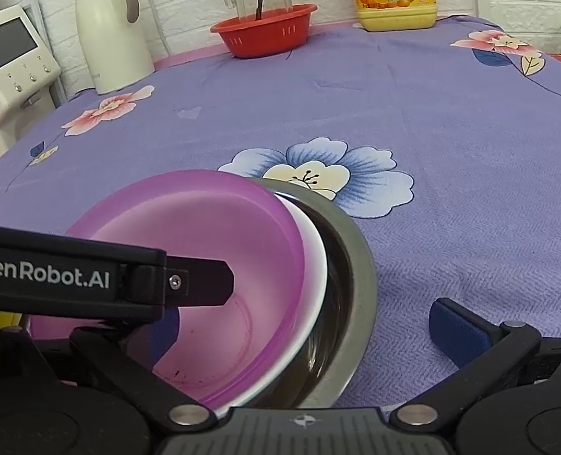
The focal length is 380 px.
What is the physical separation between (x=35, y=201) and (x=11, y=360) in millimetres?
327

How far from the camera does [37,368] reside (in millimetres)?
66

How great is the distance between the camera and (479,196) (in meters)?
0.199

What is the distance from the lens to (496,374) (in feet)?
0.214

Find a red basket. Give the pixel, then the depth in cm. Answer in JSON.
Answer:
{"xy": [264, 31], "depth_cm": 54.3}

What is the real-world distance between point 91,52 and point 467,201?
71.5 cm

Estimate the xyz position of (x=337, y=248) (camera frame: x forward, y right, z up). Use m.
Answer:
(0.128, 0.019, -0.007)

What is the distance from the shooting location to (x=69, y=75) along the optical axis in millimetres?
789

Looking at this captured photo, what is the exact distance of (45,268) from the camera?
0.219 feet

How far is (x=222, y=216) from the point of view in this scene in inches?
5.83

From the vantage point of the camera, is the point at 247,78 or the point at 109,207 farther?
the point at 247,78

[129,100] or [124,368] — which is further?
[129,100]

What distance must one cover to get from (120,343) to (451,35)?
60.9 cm

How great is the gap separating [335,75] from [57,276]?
16.34 inches

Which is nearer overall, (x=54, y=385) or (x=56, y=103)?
(x=54, y=385)

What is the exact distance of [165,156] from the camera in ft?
1.109

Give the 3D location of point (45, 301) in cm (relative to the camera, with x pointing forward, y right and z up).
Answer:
(6.6, -4.6, -1.5)

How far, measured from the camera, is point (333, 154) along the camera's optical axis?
0.273 metres
